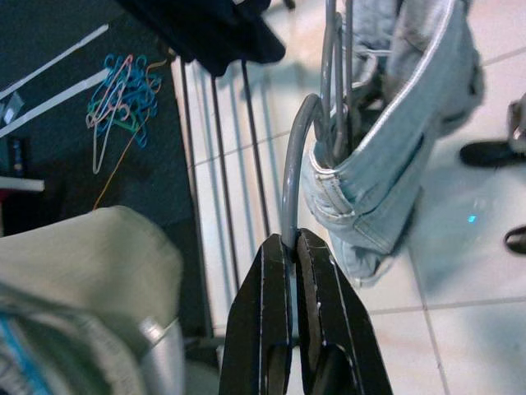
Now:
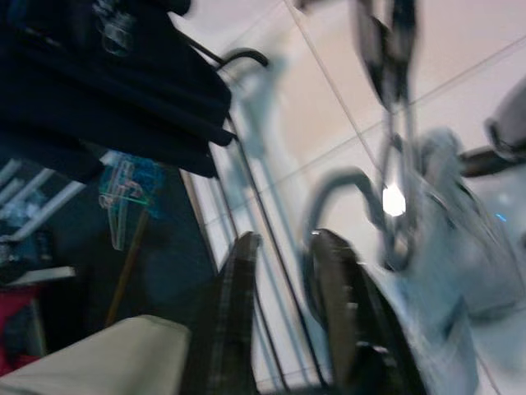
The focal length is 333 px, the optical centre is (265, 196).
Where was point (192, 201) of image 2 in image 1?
[185, 138]
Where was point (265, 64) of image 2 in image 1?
[291, 7]
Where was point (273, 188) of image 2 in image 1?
[270, 142]
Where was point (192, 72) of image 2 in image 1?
out of view
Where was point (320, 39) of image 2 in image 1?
out of view
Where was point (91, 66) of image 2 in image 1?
out of view
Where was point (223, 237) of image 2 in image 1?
[210, 182]
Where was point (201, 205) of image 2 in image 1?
[193, 144]
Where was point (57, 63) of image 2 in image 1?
out of view
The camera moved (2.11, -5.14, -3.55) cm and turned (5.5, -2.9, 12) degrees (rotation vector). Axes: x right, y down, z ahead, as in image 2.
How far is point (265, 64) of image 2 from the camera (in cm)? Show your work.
In image 1: (291, 7)
Lens distortion: small
With the camera's turn undone = (291, 7) rotated by (-5.5, 2.9, -12) degrees = (271, 44)
Disparity in y = 44 − 64 = -20 px
Pixels from centre = 44 − 196 = -152 px
Depth = (focal length × move down − pixels from centre × move ahead) / disparity = (333 × (-5.14) − (-152) × (-3.55)) / (-20) = (-1711.62 − 539.6) / (-20) = -2251.22 / (-20) = 112.6 cm
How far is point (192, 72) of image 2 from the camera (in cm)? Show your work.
In image 1: out of view, so can't triangulate
Depth ≈ 81.5 cm
